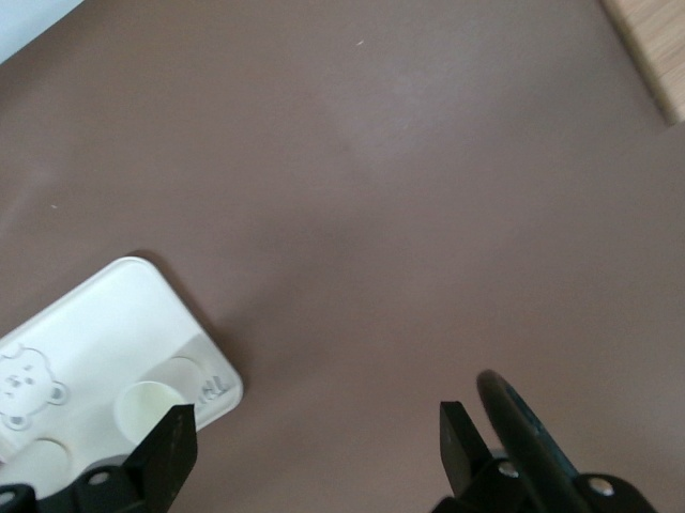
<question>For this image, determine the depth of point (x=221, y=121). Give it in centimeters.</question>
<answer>44.8 cm</answer>
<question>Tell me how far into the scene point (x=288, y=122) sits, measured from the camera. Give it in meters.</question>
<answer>0.449 m</answer>
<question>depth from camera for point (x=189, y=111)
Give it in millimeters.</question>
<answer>446 mm</answer>
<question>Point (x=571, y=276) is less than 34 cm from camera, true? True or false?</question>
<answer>False</answer>
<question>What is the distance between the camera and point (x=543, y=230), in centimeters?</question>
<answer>47.3 cm</answer>
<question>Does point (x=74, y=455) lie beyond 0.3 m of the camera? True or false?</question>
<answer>True</answer>
